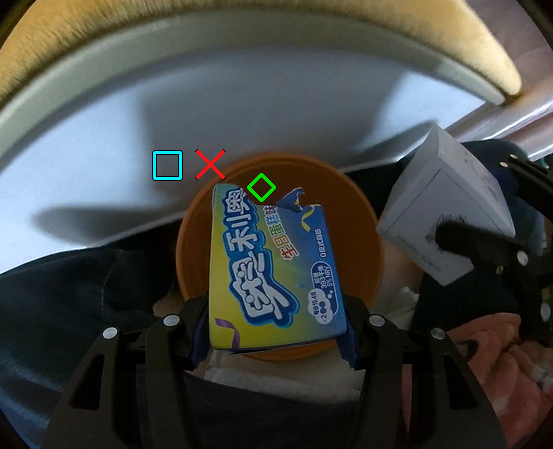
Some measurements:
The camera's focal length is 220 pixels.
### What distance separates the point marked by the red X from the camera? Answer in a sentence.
It's 0.25 m away.

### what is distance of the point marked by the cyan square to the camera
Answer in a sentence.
It's 0.21 m away.

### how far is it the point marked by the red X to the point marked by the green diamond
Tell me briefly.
Around 0.08 m.

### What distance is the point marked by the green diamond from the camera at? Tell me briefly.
Approximately 0.30 m.

